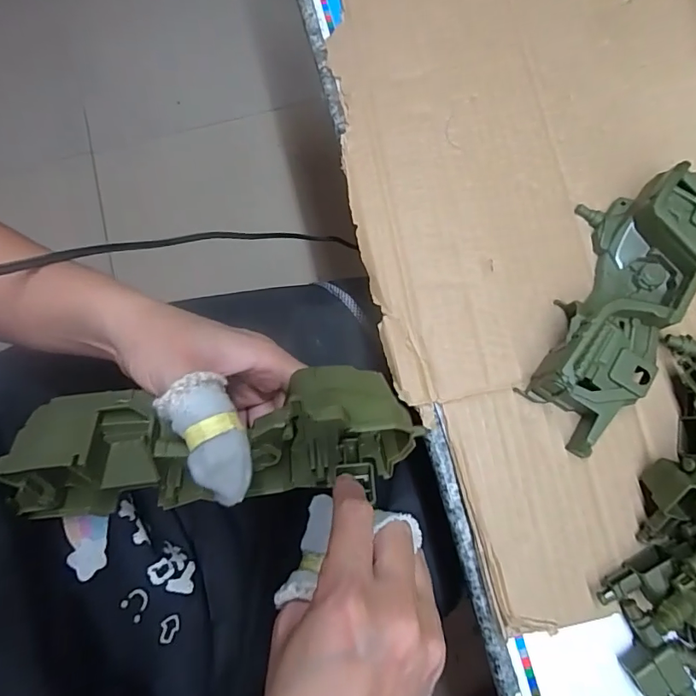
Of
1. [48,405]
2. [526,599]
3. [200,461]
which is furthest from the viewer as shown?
[526,599]

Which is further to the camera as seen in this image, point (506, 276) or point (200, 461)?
point (506, 276)

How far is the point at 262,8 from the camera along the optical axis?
1479mm

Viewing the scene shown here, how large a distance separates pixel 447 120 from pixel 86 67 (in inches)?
70.48

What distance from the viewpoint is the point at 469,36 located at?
0.331m

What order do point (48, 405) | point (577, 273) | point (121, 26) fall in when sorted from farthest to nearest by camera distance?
1. point (121, 26)
2. point (577, 273)
3. point (48, 405)

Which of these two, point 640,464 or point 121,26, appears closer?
point 640,464

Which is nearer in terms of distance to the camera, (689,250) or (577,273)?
(689,250)

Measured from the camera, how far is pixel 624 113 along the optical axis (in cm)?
31.3

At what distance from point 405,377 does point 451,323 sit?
0.045m

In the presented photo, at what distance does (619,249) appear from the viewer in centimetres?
28.6

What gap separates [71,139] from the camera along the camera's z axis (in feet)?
5.551

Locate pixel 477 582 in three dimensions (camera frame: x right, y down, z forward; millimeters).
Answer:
(75, 134, 278)

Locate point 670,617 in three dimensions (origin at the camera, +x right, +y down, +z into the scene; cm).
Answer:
(15.8, 13.1, 23.1)

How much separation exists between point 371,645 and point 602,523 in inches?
6.57

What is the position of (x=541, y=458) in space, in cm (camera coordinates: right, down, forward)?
(11.4, 6.4, 27.9)

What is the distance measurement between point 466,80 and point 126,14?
5.735 ft

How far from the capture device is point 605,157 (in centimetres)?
30.9

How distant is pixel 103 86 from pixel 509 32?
1.765 meters

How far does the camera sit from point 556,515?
10.78 inches

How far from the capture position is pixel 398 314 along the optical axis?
301mm

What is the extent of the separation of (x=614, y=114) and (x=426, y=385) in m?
0.230

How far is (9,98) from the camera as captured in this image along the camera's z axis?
1.605m
